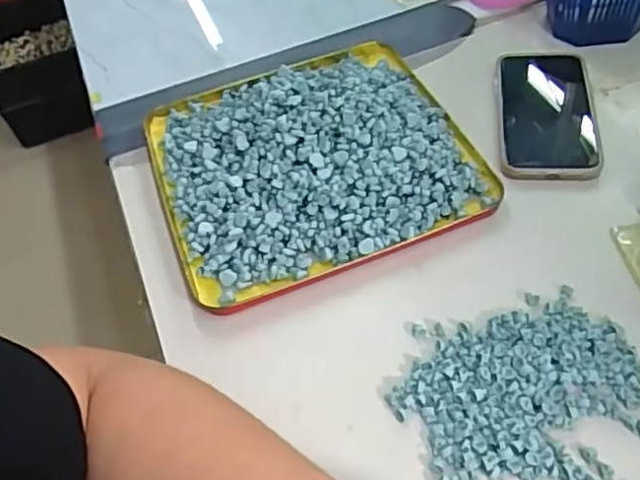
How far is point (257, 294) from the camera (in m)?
0.479
